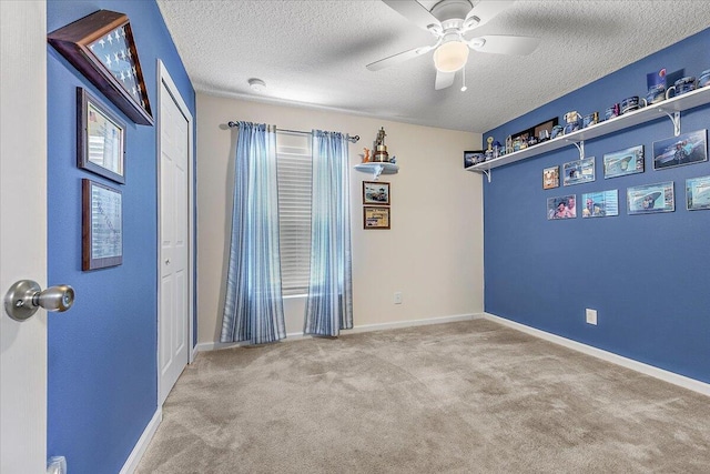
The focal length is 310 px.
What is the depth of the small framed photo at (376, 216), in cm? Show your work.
Edges: (363, 217), (390, 217)
True span ≈ 32.8 cm
Apparent span = 390 − 363 = 27 px
Distance from the camera = focal length × true span / apparent span = 310 × 32.8 / 27 = 376.6 cm
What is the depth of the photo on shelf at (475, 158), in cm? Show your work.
Edges: (463, 159), (485, 159)
True span ≈ 29.1 cm
Apparent span = 485 − 463 = 22 px
Distance from the camera = focal length × true span / apparent span = 310 × 29.1 / 22 = 410.0 cm
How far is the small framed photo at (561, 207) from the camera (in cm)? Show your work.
Edges: (546, 207), (576, 207)
True span ≈ 30.0 cm
Apparent span = 576 − 546 = 30 px
Distance from the camera = focal length × true span / apparent span = 310 × 30.0 / 30 = 310.0 cm
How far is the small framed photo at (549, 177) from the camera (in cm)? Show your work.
Edges: (551, 166), (551, 189)
True span ≈ 23.4 cm
Apparent span = 189 − 166 = 23 px
Distance from the camera = focal length × true span / apparent span = 310 × 23.4 / 23 = 315.4 cm
